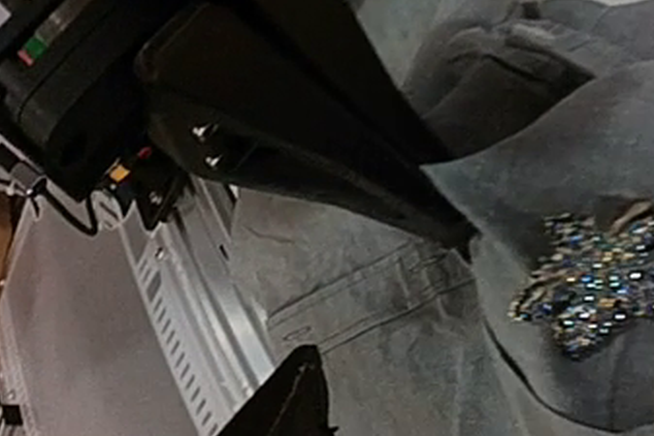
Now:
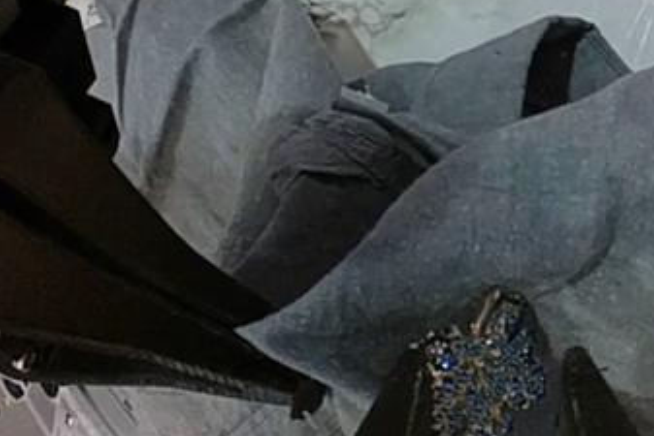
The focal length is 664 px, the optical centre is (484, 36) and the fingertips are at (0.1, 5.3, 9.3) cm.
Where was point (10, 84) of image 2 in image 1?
out of view
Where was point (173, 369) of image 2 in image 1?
[357, 186]
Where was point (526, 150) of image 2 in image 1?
out of view
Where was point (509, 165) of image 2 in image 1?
out of view
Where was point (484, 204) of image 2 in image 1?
[642, 111]
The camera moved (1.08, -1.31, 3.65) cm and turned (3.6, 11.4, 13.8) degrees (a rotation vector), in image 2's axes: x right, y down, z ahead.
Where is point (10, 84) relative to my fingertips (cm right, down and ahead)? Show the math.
In image 1: out of view, so can't triangulate
Depth ~ 9.5 cm
Right of the camera ~ -8.2 cm
Down from the camera ~ 0.8 cm
From the fingertips = (right, down, depth) - fingertips = (-8.2, 0.8, 9.5) - (0.1, 5.3, 9.3) = (-8.3, -4.5, 0.2) cm
Would the fingertips close on that exact spot? no
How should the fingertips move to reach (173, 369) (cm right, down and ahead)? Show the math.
In image 1: (357, 186)
Lens distortion: too large to triangulate
Depth ~ 10.0 cm
Right of the camera ~ -5.6 cm
Down from the camera ~ 6.0 cm
From the fingertips = (right, down, depth) - fingertips = (-5.6, 6.0, 10.0) - (0.1, 5.3, 9.3) = (-5.7, 0.7, 0.7) cm
Would the fingertips close on that exact spot? no
